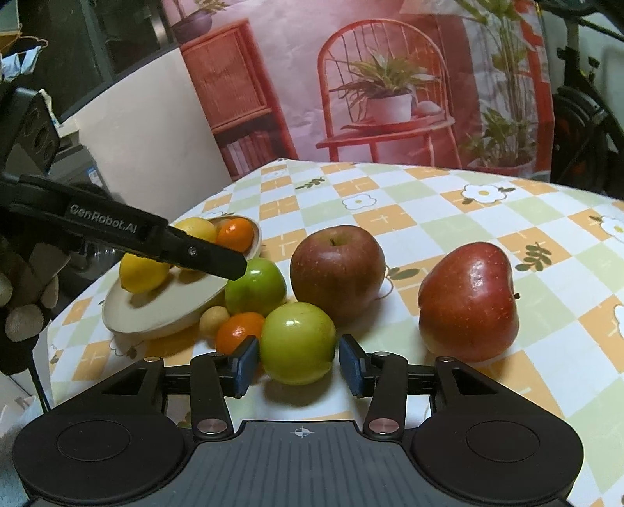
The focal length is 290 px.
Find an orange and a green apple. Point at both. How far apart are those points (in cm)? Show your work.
Orange: pixel (245, 324), depth ~ 18.3 cm
Green apple: pixel (297, 342), depth ~ 12.8 cm
Difference across the image ~ 3.3 cm
Depth difference = 18.3 - 12.8 = 5.5 cm
Straight-line distance = sqrt(difference across the image**2 + depth difference**2) = sqrt(3.3**2 + 5.5**2) = 6.4 cm
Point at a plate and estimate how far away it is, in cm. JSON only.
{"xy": [161, 312], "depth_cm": 26.7}
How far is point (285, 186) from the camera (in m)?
0.462
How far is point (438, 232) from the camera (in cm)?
25.1
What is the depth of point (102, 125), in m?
0.938
